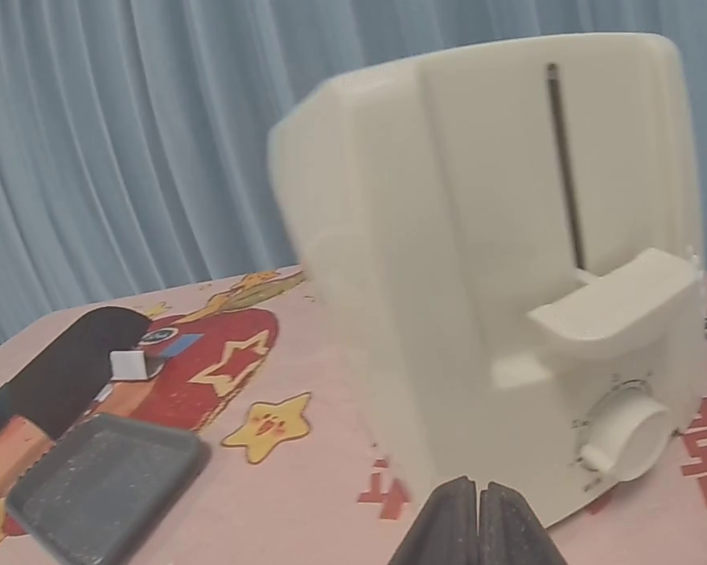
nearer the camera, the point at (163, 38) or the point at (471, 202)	the point at (471, 202)
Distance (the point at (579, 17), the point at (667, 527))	91.3cm
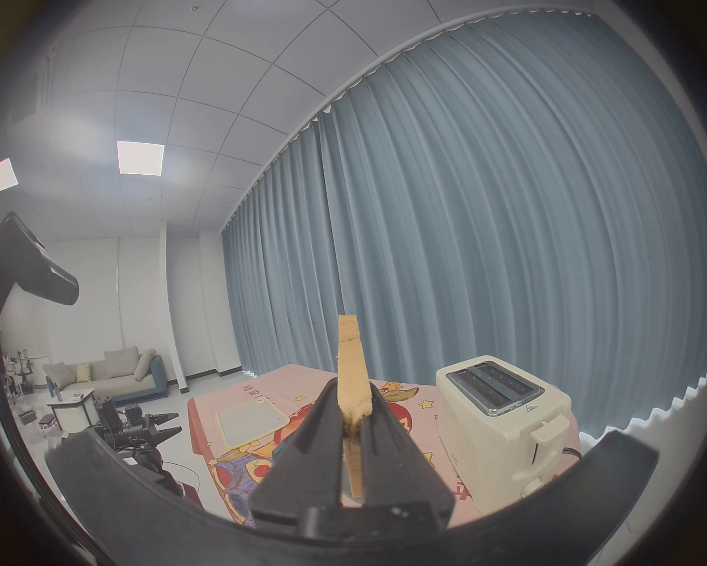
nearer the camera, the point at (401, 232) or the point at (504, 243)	the point at (504, 243)
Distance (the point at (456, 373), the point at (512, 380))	10.0cm
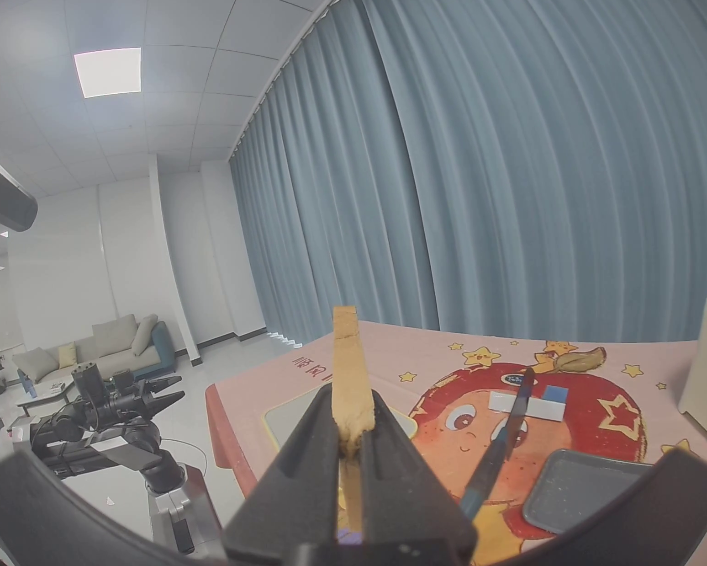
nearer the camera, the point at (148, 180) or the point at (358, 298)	the point at (358, 298)
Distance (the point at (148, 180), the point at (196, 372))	292.4cm
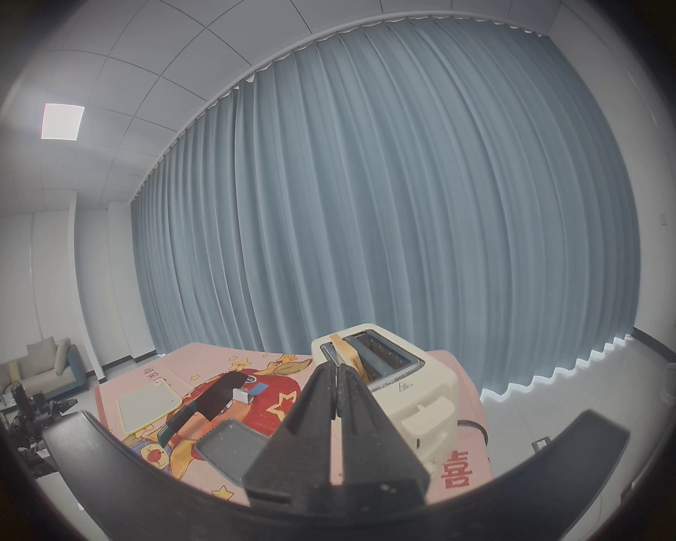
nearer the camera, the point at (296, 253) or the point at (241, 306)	the point at (296, 253)
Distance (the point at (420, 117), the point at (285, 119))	85.6cm
